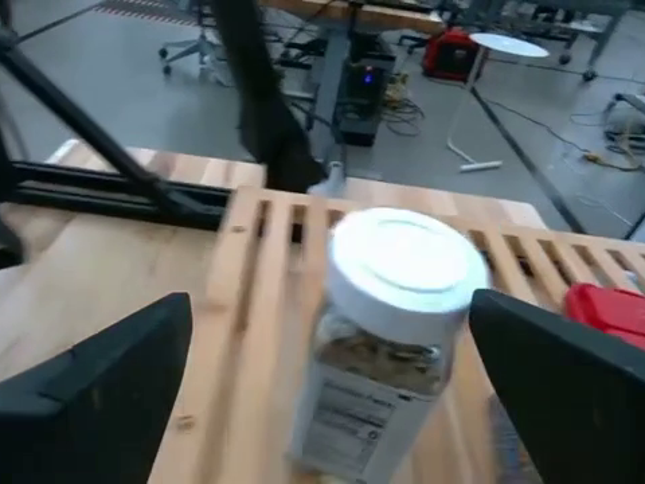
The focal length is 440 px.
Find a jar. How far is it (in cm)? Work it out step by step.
Position in the image: (387, 336)
Edge pixels: (316, 324), (450, 372)
Size in the image = sqrt((450 - 316)**2 + (372 - 324)**2) = 142 px
Actual size ~ 3.9 cm
Depth = focal length * actual size / size in the image = 440 * 3.9 / 142 = 12.1 cm
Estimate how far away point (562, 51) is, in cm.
408.3
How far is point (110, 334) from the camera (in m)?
0.08
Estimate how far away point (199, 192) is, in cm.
59.4
